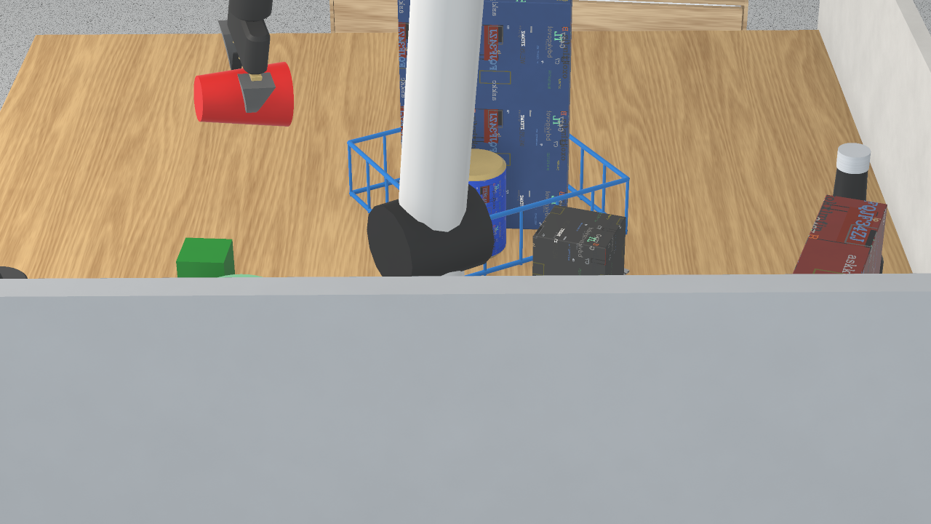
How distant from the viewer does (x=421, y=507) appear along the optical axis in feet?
3.901

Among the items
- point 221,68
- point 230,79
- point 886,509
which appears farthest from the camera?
point 221,68

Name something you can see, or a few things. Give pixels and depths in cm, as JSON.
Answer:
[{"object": "cup", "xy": [230, 102], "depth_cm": 230.8}]

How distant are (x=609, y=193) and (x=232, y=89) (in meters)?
0.470

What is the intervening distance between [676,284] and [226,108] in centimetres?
127.0

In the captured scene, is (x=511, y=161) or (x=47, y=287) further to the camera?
(x=511, y=161)

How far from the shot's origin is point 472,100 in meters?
1.910

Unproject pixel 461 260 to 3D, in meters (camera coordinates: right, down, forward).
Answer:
(-0.004, -0.001, 2.007)

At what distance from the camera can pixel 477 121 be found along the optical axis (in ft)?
7.329

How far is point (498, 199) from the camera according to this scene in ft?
7.240

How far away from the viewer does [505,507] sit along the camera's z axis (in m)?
1.189

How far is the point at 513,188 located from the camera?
7.461ft

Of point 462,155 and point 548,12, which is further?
point 548,12

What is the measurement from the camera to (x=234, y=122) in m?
2.333

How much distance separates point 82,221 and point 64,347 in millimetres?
1217

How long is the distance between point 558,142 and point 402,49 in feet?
0.684

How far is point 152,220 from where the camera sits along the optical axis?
2324 mm

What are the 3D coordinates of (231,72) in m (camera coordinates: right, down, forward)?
(-0.277, -0.225, 2.324)
